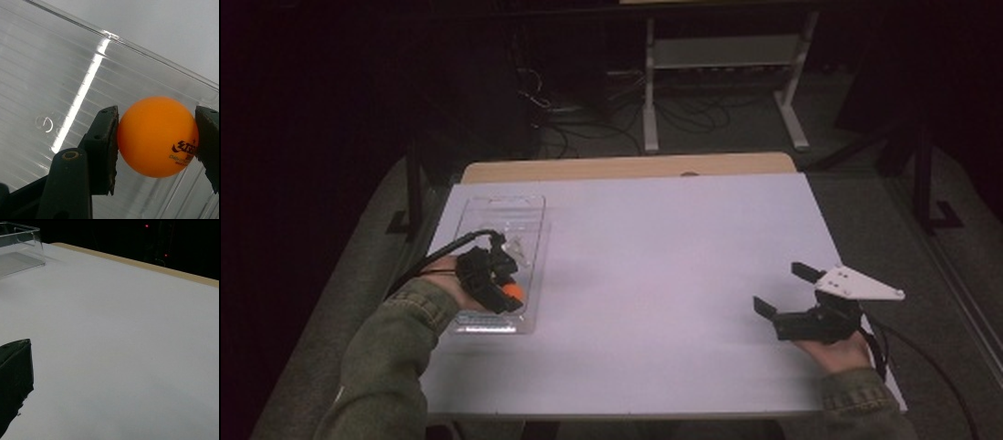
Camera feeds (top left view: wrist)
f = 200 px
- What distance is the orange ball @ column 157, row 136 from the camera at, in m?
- 0.078 m
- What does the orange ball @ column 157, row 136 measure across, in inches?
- 1.4 in
